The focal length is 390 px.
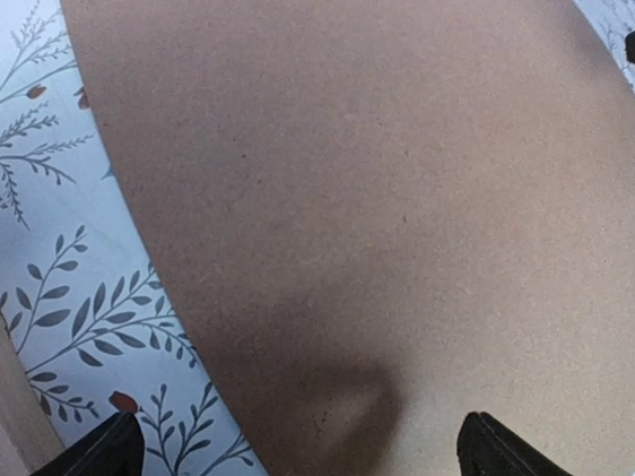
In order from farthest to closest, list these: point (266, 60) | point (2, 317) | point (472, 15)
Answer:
point (472, 15) > point (266, 60) > point (2, 317)

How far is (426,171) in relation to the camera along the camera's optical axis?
13.6cm

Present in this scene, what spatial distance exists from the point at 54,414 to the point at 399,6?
0.687 ft

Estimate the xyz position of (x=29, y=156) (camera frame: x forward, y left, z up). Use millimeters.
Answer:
(105, 99, 29)

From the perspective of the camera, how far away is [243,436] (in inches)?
4.15

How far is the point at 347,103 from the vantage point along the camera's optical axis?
0.439 feet

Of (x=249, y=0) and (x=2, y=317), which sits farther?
(x=249, y=0)

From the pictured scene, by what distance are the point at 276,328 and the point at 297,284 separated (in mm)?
15

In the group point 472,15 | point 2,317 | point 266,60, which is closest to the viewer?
point 2,317

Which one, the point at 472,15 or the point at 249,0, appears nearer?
the point at 249,0

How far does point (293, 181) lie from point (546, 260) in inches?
4.28

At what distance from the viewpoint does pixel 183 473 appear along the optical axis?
0.324ft

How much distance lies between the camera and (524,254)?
0.14 meters

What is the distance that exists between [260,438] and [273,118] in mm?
104

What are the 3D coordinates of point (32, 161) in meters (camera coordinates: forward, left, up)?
(0.105, 0.097, 0.027)

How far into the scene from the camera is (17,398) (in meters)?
0.09

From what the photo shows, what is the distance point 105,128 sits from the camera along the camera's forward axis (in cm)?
11.3

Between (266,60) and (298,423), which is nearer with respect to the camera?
(298,423)

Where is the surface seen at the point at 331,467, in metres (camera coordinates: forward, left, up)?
(0.108, -0.005, -0.073)

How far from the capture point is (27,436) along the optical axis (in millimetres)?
87

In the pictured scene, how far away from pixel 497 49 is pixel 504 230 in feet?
0.31

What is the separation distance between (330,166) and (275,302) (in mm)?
48

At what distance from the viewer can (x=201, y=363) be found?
0.350 feet
